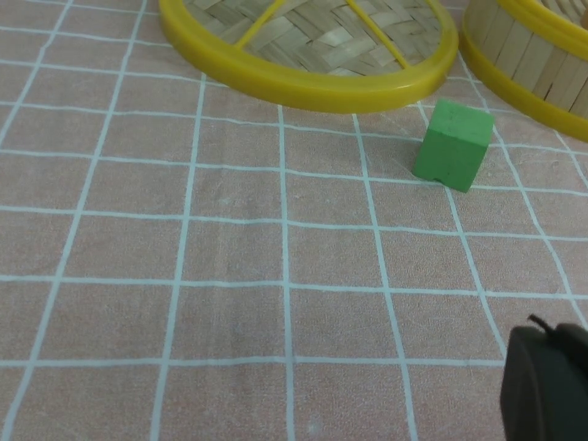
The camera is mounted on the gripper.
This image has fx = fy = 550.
Q1. What is the distance between the camera and the surface at (x=130, y=128)? Report lengths in cm. Digits only.
A1. 31.0

Q2. What is the distance between the camera and the uncovered steamer basket at pixel (x=587, y=92)? Report lengths in cm. Digits only.
A2. 35.1

Q3. Is the surface at (x=340, y=331) nearer the camera than the surface at (x=511, y=109), or is it the reverse?
A3. surface at (x=340, y=331)

Q4. Which one's further back, the surface at (x=362, y=136) or the surface at (x=98, y=236)?
A4. surface at (x=362, y=136)

Q5. The surface at (x=169, y=353): less than 40 centimeters from camera? (yes/no)
A5. yes

Q6. How far back from the lens is the surface at (x=402, y=353)? Report lengths in cm. Digits only.
A6. 23.3

